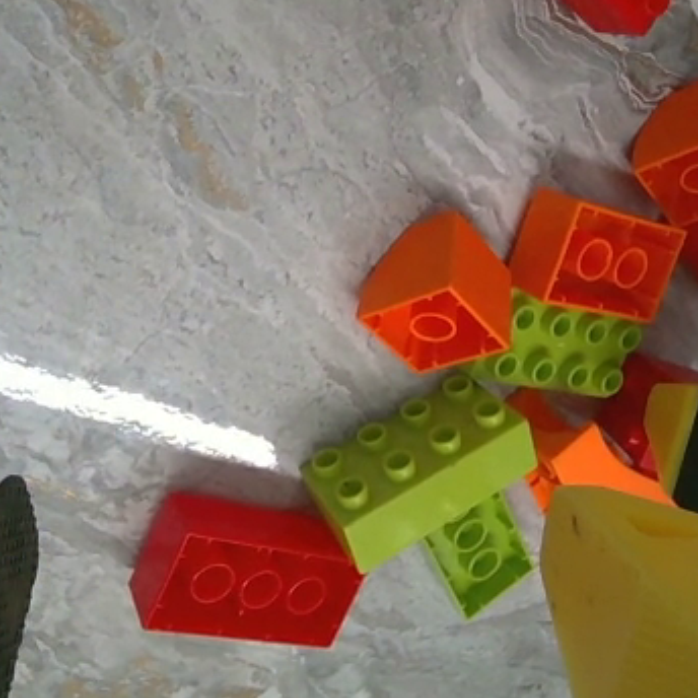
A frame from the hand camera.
Query: If this photo were printed on thin paper and held up to a light, would the lime green lego seen at <412, 469> look to the left or right of the red lego seen at <236, 571> when seen from the back?
Result: left
Query: After turning the image a quarter turn counterclockwise, would the lime brick seen at <479, 550> sit above or below the red lego seen at <236, 571>?
Result: above
Query: In the unaltered camera image, is the lime brick seen at <479, 550> to the right or left of the gripper?
Result: right
